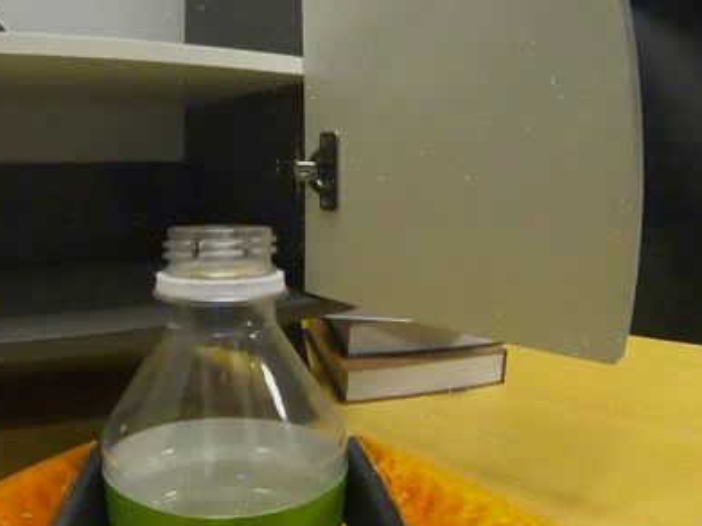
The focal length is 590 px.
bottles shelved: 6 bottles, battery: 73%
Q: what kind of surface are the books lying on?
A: a light yellowish wooden tabletop
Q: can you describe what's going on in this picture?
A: a clear plastic bottle with no cap and some green on its lower part is up close, with orange gripper fingers around it. behind it there's a small cabinet with its door swung open and mostly empty shelves. a couple of books are lying on the yellowish wooden surface under the door.
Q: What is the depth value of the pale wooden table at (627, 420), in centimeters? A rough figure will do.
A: Judging by eye, the pale wooden table at (627, 420) is 48 centimeters from the camera.
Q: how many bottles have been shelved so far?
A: 6 bottles have been shelved so far.
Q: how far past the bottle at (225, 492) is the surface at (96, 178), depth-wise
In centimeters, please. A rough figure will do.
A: The extra depth of the surface at (96, 178) over the bottle at (225, 492) is 48 centimeters.
